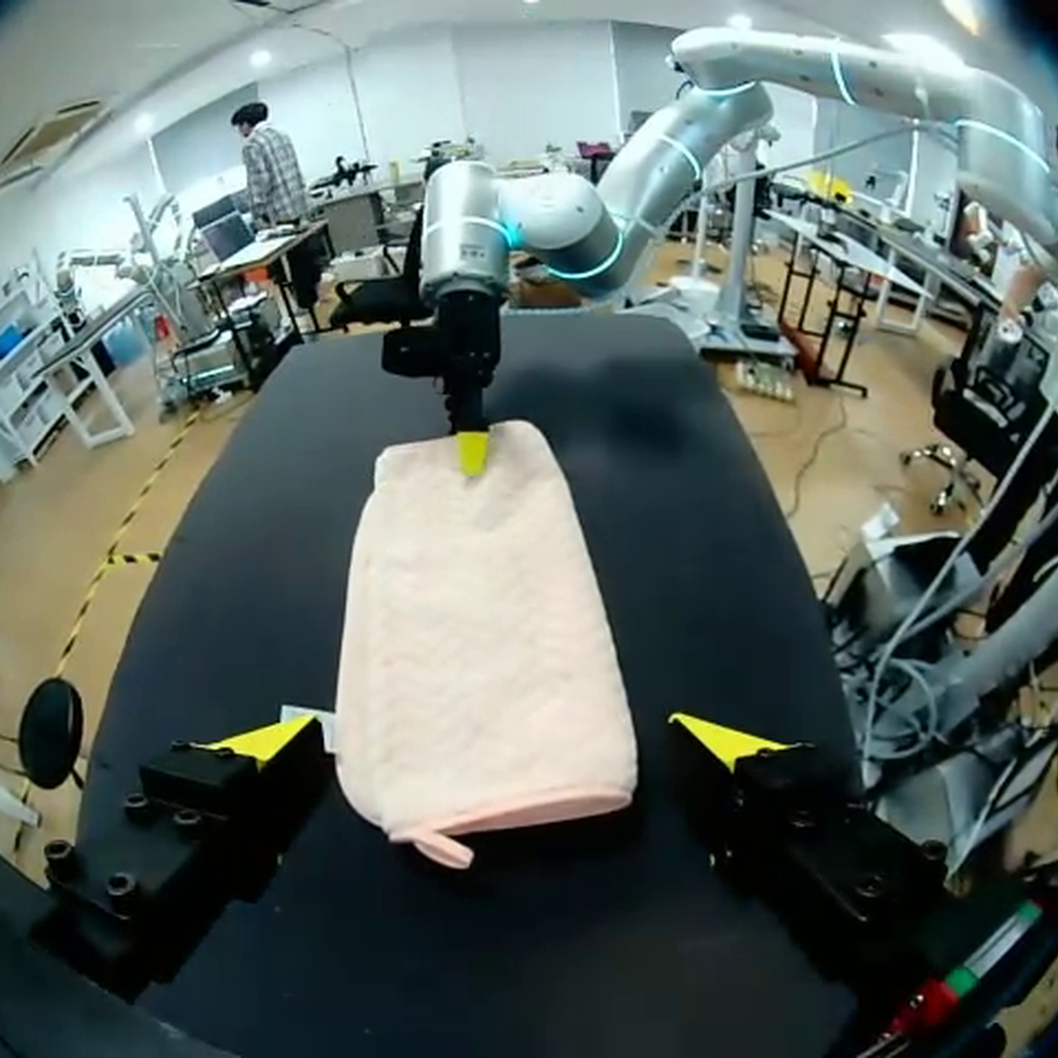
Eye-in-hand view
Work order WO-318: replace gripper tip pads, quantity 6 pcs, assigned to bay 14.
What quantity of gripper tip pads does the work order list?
6 pcs
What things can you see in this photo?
There is a pale pink cloth mitt on a black table, a silver robot arm, yellow-tipped grippers, office chairs, desks, a laptop and a person in a checked shirt.
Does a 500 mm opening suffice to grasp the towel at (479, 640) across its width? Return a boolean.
True
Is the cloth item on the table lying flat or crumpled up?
It is lying flat on the table.
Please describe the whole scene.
A pale pink cloth mitt lies on a black table, with a silver robot arm reaching down to its far end. Two yellow gripper tips show in the foreground, on either side of the cloth. Behind the table is a bright lab or workshop with desks, chairs, equipment and a person standing on the left.
